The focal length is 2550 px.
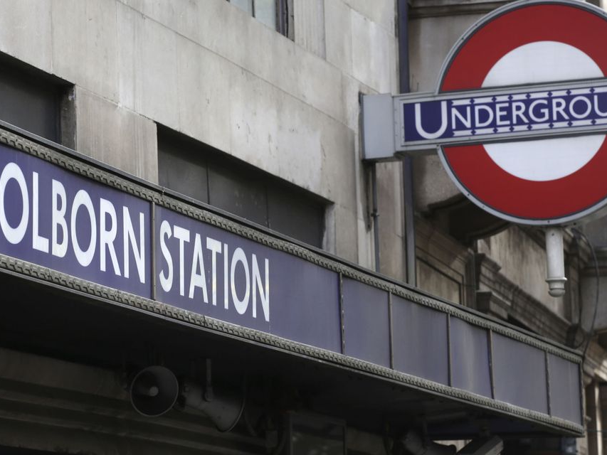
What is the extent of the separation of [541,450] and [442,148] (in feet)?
44.7

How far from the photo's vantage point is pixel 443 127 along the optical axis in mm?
22218

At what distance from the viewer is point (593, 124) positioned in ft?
71.2

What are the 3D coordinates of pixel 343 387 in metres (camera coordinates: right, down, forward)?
(0.31, 1.24, 19.65)

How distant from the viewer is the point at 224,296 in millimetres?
14616

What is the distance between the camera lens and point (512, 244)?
32076mm

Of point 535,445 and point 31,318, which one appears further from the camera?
point 535,445

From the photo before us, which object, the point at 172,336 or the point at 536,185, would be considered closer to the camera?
the point at 172,336

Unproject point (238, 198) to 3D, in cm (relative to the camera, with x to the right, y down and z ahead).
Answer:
(-51, -23, 1998)

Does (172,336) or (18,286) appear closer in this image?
(18,286)

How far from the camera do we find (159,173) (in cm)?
1817

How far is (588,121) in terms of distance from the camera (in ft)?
71.4

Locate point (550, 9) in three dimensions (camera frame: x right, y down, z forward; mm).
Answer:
(2206, -1948, 22778)

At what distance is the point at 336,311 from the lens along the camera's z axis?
17158 millimetres

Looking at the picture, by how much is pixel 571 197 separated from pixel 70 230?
10.1 metres

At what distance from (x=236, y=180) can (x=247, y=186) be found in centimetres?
28

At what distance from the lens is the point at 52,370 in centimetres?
1589

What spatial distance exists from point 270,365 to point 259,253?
2.22 meters

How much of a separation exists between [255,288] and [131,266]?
7.27 ft

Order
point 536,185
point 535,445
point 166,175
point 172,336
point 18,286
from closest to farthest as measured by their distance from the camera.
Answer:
point 18,286, point 172,336, point 166,175, point 536,185, point 535,445

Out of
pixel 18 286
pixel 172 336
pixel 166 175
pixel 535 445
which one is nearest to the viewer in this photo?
pixel 18 286

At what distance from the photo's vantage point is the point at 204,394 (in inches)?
683

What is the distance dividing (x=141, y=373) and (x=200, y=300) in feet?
5.42
